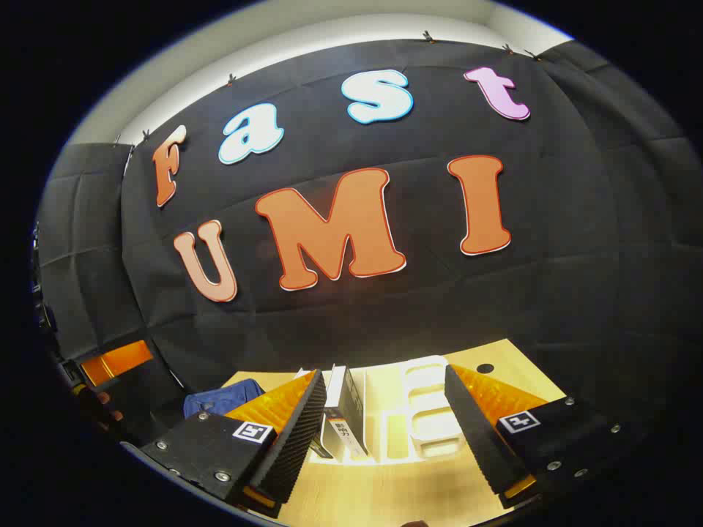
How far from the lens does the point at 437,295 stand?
2.053 ft

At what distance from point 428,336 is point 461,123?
2.399ft

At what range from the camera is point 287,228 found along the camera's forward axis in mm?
598

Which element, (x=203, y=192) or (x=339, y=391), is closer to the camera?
(x=339, y=391)

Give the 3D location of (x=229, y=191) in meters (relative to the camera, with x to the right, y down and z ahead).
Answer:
(-0.367, -0.243, 0.606)

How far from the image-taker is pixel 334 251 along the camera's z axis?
1.993 feet

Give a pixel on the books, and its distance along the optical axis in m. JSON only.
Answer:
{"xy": [343, 421], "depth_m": 0.318}

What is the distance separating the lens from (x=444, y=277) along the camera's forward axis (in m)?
0.609

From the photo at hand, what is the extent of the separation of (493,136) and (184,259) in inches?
42.33

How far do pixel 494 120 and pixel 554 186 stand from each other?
11.81 inches

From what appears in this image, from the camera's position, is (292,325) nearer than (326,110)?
No

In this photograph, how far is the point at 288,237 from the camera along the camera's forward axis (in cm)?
60.7

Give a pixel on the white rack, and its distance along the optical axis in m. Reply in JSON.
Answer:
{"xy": [427, 409], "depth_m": 0.331}

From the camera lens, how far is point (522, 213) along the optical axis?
53.4 centimetres

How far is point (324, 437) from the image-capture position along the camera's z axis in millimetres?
337

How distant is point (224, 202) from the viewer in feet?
2.016

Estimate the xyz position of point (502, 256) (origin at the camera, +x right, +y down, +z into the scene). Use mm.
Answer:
(429, -26, 575)

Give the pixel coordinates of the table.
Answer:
(373, 490)

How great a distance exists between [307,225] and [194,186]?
446 mm

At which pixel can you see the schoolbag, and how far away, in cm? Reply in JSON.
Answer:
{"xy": [223, 400], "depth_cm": 51.0}

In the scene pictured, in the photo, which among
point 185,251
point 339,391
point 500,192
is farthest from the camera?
point 185,251
